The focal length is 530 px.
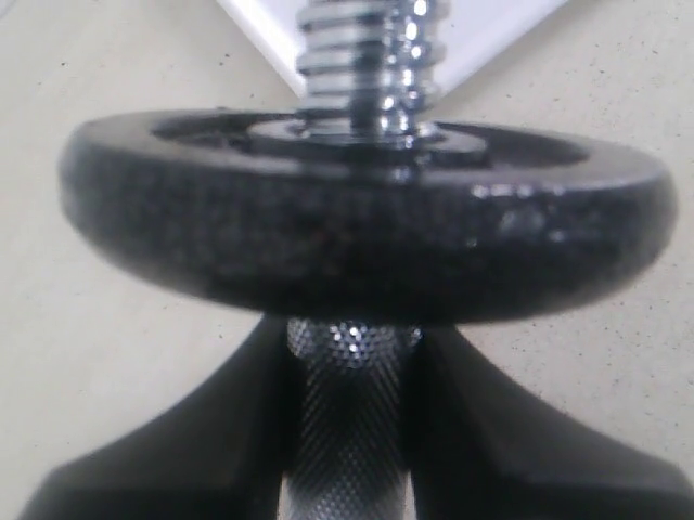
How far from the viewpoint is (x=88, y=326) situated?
0.894 feet

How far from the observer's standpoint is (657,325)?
20.9 centimetres

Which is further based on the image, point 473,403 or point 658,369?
point 658,369

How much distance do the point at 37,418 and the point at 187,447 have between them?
252 mm

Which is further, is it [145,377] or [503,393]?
[145,377]

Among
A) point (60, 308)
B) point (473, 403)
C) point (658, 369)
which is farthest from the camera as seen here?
point (60, 308)

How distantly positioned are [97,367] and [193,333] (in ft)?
0.183

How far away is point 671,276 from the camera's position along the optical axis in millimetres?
213

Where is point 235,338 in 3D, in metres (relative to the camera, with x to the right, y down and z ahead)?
(-0.051, 0.048, 0.248)

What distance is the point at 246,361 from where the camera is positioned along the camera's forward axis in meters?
0.096

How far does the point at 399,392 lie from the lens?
0.327 ft

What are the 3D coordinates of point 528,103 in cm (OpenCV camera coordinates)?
(8.5, -6.1, 24.7)

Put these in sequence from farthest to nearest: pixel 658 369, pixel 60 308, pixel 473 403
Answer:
pixel 60 308 → pixel 658 369 → pixel 473 403

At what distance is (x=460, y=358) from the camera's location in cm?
9.7

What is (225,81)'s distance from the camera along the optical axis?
0.937ft

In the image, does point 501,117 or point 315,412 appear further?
point 501,117

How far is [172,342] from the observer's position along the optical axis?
258mm

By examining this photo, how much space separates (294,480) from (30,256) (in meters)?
0.251

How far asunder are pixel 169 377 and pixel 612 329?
0.196m

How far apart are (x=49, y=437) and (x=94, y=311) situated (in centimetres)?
6.4

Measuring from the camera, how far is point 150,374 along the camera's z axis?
0.850ft

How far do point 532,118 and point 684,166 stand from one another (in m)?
0.064

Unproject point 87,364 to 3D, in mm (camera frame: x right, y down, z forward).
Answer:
(-129, 64, 269)
